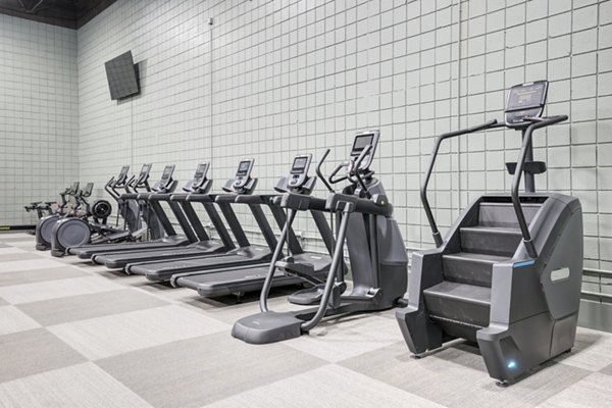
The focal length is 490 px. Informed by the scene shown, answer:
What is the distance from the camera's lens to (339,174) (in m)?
5.28

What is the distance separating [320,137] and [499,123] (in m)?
2.69

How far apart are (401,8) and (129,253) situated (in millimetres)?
3995

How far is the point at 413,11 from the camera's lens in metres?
4.43

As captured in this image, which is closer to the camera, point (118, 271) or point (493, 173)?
point (493, 173)

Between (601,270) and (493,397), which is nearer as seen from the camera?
(493,397)

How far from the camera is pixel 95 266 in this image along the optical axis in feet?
19.6

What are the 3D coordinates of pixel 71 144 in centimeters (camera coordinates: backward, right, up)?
(-1150, -548, 140)

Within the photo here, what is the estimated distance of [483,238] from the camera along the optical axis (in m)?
2.83

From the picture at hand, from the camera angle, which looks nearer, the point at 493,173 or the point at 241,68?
the point at 493,173

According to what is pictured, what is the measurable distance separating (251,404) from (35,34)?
38.4ft

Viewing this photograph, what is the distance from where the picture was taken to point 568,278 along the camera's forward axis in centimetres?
267

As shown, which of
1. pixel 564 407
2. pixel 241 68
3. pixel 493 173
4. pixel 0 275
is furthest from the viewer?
pixel 241 68

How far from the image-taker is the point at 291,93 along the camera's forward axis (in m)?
5.83

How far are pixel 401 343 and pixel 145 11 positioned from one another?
8145 millimetres

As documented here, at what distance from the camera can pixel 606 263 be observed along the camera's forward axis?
3.23 meters

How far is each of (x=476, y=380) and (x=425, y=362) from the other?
310 millimetres

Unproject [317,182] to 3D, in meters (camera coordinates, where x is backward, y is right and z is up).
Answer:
(-5.45, 0.13, 0.24)

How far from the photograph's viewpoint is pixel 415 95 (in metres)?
4.41

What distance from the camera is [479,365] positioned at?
2.57 m

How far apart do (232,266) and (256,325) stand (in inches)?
78.0

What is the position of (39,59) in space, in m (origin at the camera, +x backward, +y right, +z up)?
(-11.13, -6.04, 3.27)

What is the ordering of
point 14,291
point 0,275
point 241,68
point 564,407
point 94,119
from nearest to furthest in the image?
1. point 564,407
2. point 14,291
3. point 0,275
4. point 241,68
5. point 94,119
